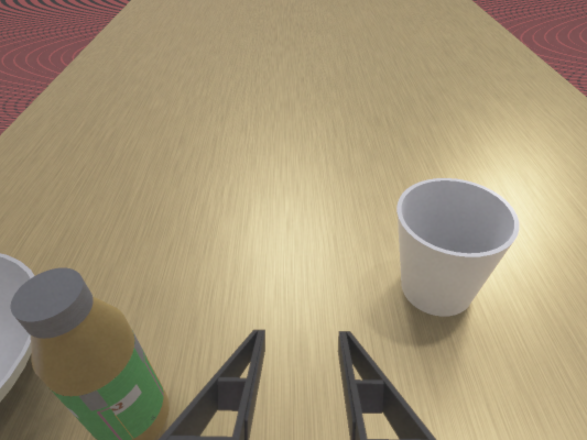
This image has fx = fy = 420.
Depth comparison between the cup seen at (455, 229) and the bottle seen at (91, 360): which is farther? The cup.
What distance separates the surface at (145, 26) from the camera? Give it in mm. About 866 millimeters.
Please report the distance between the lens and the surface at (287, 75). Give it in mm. About 659 millimeters.
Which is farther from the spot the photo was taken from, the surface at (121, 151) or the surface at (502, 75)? The surface at (502, 75).
